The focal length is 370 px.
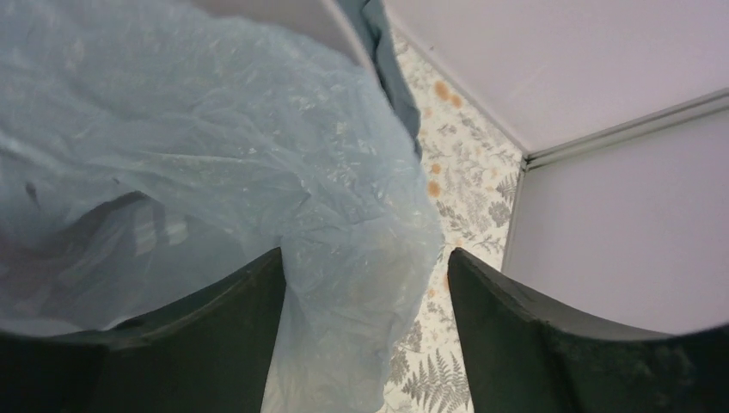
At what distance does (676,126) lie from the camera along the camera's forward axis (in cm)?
64.3

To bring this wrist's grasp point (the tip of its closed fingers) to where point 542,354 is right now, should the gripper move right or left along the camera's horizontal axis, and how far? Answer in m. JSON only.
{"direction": "right", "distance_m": 0.033}

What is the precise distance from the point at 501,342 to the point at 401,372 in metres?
0.483

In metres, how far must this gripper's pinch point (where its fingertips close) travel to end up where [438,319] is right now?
0.476

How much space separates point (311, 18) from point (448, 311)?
48.9 cm

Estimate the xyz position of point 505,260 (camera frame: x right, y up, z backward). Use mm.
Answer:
(263, -95, -713)

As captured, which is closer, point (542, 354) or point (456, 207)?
point (542, 354)

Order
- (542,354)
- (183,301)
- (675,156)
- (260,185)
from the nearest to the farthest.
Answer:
(542,354), (183,301), (260,185), (675,156)

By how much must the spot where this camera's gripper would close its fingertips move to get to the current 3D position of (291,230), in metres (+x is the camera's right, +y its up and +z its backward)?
(-0.030, 0.010, -0.002)

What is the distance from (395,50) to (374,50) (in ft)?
0.295

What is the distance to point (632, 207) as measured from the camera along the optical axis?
0.636 metres

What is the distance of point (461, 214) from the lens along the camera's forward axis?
66.4cm

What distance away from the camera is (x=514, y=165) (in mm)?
791

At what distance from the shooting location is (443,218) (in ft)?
2.081

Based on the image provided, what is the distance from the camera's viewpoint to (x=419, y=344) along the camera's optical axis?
55.6 centimetres

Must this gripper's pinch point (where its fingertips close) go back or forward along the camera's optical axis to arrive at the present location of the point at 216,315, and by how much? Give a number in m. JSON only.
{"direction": "back", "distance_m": 0.066}

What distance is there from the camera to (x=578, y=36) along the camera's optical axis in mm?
594

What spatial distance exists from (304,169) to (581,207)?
0.704 m

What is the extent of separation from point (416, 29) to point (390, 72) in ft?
0.532

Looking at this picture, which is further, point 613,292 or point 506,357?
point 613,292

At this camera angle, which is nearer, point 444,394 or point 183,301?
point 183,301

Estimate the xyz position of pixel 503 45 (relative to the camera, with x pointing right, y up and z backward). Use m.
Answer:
(0.237, 0.291, -0.648)

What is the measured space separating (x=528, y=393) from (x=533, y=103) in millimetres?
766

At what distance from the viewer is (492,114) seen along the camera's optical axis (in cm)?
77.7

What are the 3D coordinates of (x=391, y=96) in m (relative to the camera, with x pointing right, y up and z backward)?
(0.034, 0.166, -0.541)

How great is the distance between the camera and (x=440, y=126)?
0.678 m

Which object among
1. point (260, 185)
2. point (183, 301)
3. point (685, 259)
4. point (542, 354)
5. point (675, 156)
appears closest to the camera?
point (542, 354)
